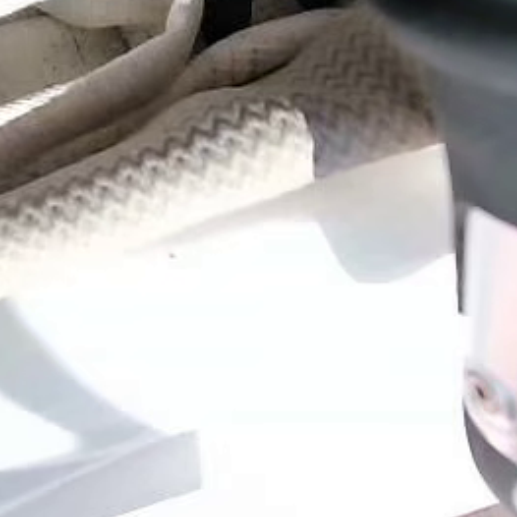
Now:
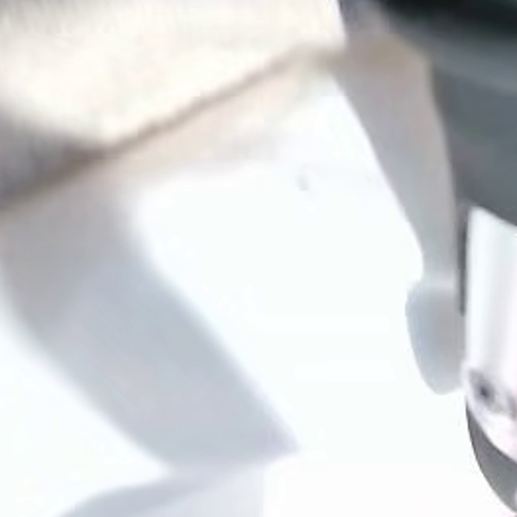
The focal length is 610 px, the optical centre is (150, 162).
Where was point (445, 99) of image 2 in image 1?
on the gripper
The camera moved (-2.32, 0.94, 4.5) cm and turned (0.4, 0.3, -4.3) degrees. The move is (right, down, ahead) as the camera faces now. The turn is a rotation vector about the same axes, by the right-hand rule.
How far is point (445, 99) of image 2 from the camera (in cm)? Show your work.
Match in image 1: it moves with the camera, so can't triangulate
Depth ≈ 6.5 cm
